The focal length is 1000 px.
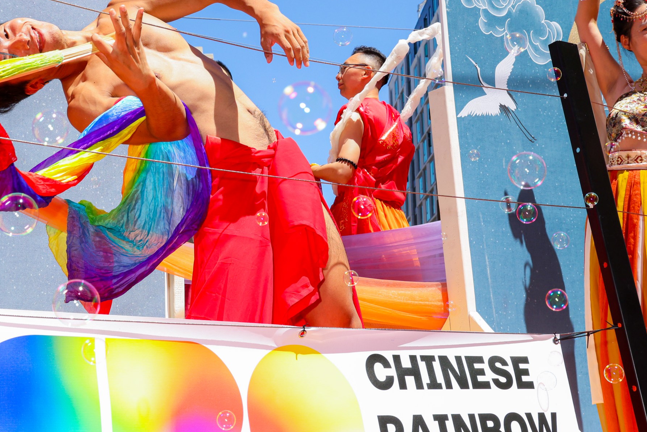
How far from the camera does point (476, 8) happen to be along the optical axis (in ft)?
13.8

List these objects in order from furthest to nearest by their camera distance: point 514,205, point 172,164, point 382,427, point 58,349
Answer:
point 514,205
point 172,164
point 382,427
point 58,349

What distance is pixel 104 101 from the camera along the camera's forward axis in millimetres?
3159

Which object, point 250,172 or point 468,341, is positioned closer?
point 468,341

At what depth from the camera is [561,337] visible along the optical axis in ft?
8.70

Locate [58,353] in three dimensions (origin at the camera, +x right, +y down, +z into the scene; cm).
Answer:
(-49, 26, 185)

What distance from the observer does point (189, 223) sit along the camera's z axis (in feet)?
9.45

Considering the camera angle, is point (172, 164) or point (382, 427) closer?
point (382, 427)

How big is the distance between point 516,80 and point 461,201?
66cm

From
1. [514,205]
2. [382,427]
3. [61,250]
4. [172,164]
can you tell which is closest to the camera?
[382,427]

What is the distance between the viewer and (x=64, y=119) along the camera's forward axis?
4.24 m

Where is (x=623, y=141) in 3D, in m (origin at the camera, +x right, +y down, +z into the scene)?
(1.04, -0.26, 3.57)

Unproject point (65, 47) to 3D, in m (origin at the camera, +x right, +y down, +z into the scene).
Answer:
(-0.88, -0.57, 3.30)

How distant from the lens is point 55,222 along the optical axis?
3.24 metres

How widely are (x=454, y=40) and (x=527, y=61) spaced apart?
398 millimetres

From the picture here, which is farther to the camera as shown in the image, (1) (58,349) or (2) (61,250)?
(2) (61,250)

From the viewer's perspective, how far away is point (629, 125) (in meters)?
3.56

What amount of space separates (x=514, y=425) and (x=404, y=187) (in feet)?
8.54

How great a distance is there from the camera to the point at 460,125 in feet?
13.5

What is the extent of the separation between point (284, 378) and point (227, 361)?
0.14 metres

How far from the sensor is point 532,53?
436 cm

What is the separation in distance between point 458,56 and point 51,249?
1813 millimetres

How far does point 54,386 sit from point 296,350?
57 centimetres
